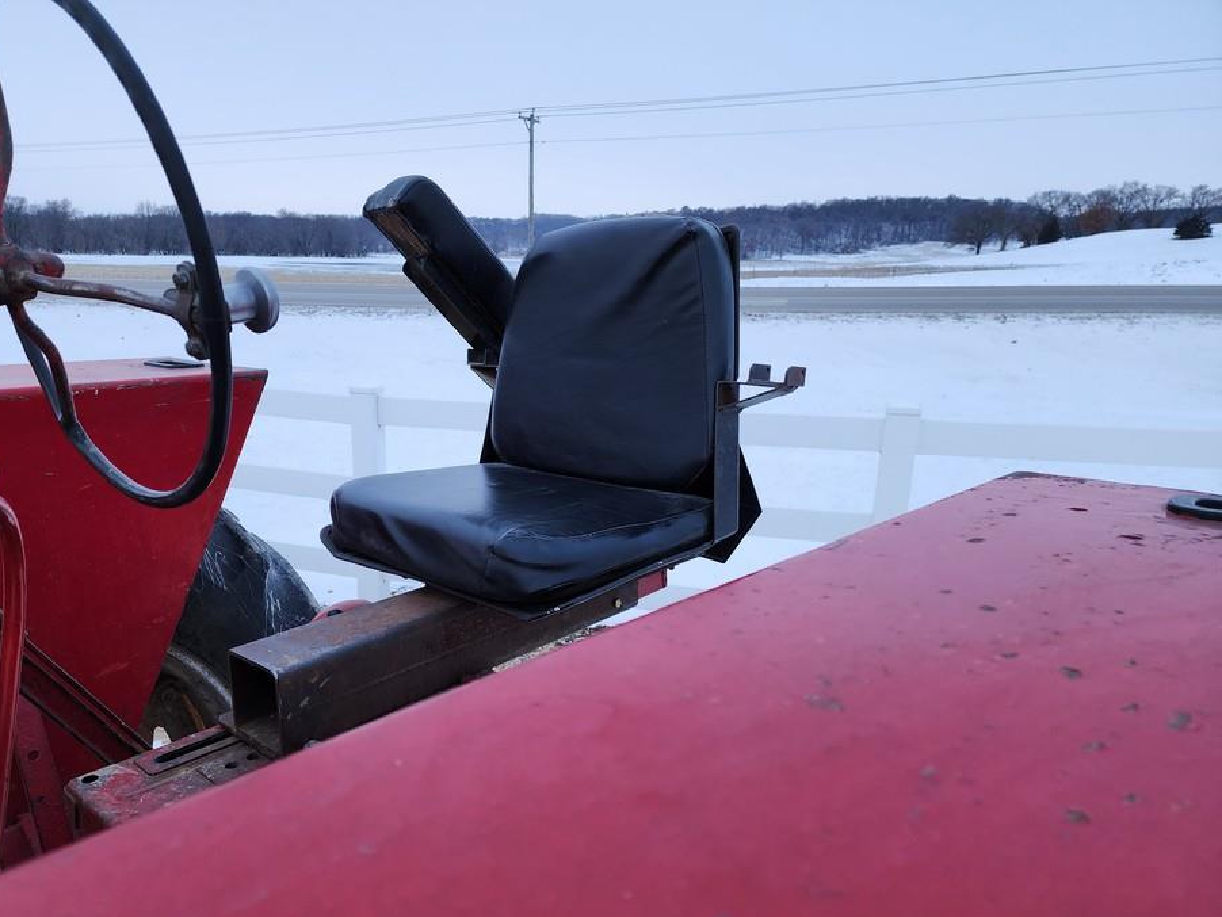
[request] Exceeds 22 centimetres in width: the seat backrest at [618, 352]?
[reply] yep
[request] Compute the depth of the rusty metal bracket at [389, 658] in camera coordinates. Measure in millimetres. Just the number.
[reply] 1181
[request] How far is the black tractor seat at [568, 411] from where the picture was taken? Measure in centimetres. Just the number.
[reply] 160.8
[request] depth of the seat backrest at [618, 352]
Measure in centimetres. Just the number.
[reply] 156.7
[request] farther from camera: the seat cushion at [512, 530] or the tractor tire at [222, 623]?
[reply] tractor tire
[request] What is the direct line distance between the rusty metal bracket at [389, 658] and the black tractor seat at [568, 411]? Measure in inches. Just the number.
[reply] 22.6
